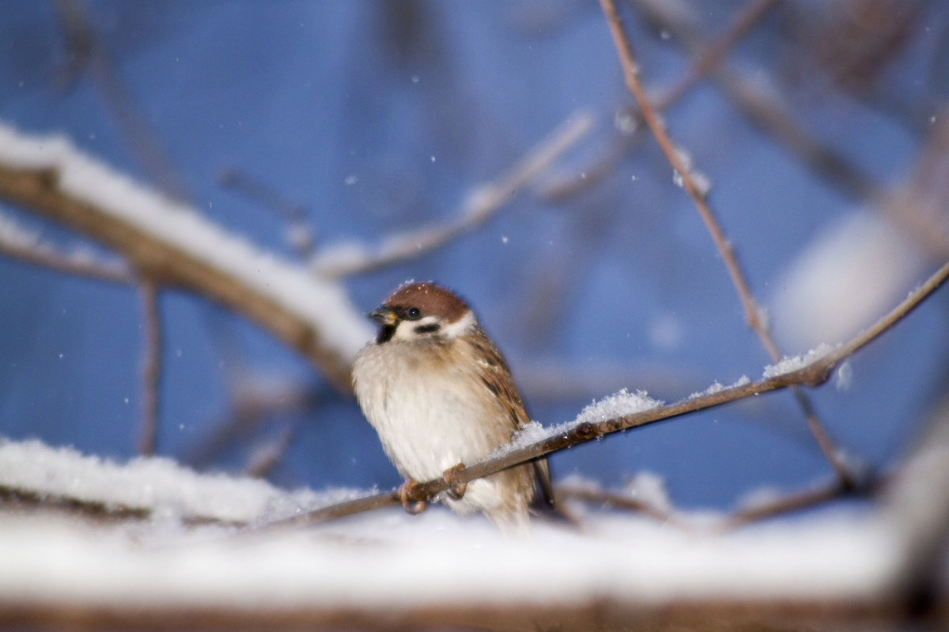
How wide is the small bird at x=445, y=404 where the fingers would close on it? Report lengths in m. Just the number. 0.058
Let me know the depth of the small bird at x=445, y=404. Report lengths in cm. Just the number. 49.1
